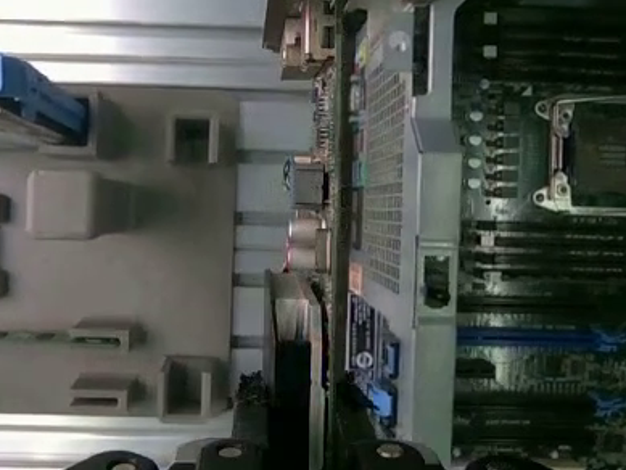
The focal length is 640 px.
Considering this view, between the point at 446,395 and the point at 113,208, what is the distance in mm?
185

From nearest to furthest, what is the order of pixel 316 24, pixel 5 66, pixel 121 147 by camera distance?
pixel 316 24 → pixel 5 66 → pixel 121 147

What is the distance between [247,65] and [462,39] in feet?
0.447

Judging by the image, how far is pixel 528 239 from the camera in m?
0.406

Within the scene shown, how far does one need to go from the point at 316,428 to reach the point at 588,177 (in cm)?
33.0

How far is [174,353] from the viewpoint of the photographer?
404mm

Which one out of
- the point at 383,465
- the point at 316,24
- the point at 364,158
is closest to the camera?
the point at 383,465

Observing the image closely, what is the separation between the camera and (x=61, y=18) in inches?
15.37

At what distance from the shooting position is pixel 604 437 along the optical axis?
1.368 feet

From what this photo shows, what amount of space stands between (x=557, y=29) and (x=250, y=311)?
0.865ft

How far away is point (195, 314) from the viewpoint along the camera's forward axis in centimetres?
40.5

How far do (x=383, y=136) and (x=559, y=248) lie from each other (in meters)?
0.164

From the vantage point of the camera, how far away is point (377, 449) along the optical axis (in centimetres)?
11.3

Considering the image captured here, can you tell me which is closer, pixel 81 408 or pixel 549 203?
pixel 81 408

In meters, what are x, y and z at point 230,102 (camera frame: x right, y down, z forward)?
(-0.053, -0.085, 0.401)

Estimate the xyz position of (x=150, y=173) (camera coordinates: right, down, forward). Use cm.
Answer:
(-10.4, -4.0, 39.7)

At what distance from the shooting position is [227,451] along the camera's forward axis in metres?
0.109

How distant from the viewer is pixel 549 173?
1.327ft

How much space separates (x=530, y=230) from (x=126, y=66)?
0.276 m

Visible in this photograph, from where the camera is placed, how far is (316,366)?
0.138m

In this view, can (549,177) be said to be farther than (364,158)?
Yes

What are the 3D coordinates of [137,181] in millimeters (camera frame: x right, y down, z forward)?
(-112, -34, 397)

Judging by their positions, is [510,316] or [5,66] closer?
[5,66]
